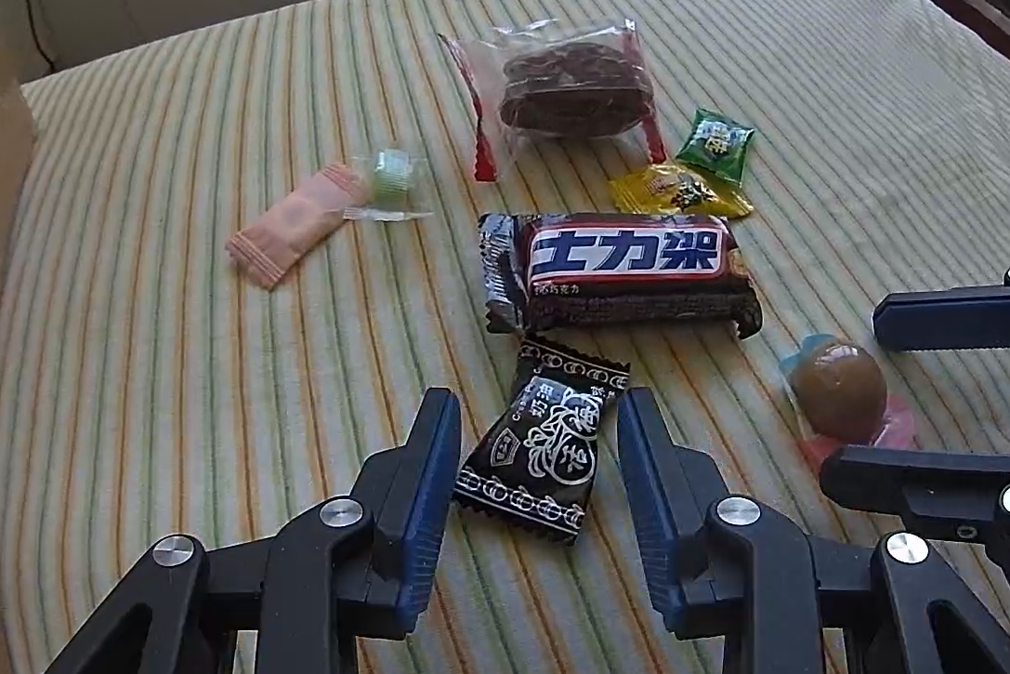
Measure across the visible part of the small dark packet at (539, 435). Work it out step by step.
Actual span ~ 2.4 cm
Edges: (495, 421), (596, 455)
Span in pixels = sqrt((596 - 495)**2 + (455 - 421)**2) = 107 px
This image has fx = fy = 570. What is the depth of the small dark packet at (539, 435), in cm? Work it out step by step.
Distance = focal length * actual span / span in pixels = 570 * 2.4 / 107 = 12.8 cm
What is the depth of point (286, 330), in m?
0.143
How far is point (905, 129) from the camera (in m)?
0.236
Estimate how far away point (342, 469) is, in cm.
12.0
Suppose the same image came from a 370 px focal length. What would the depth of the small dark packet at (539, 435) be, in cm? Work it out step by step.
Distance = focal length * actual span / span in pixels = 370 * 2.4 / 107 = 8.3 cm
